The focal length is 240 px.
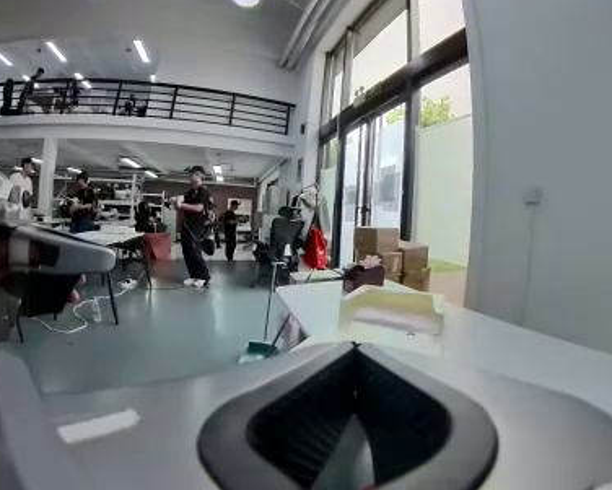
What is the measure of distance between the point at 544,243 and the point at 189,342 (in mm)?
2567

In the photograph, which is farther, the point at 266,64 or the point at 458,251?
the point at 266,64

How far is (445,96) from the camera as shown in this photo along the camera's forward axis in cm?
170.9

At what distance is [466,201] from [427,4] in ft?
7.622

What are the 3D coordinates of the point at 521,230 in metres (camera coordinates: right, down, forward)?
(1.097, -0.054, 0.958)

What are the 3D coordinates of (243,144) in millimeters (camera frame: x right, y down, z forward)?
(-1359, -2068, 4899)

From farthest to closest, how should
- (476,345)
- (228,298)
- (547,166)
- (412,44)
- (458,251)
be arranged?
(228,298) > (412,44) > (458,251) > (547,166) > (476,345)

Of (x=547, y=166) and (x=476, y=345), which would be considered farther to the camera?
(x=547, y=166)

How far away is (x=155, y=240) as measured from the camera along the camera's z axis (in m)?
4.811

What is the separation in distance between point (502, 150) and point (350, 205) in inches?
93.15

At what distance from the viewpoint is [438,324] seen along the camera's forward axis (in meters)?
0.638

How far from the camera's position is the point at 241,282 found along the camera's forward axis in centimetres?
380.3

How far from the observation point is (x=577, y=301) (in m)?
0.687

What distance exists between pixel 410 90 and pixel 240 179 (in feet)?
18.257

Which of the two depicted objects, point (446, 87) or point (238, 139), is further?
point (238, 139)

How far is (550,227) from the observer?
0.807 m

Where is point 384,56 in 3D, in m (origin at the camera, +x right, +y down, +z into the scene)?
(0.918, -2.412, 2.480)

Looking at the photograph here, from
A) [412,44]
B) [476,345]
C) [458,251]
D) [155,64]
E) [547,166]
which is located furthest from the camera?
[155,64]

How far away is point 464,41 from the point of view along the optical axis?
1305 mm

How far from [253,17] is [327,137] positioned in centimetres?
367.4

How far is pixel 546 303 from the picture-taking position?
2.736 ft

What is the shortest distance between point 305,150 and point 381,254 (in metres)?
3.361

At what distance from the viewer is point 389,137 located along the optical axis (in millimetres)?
2480
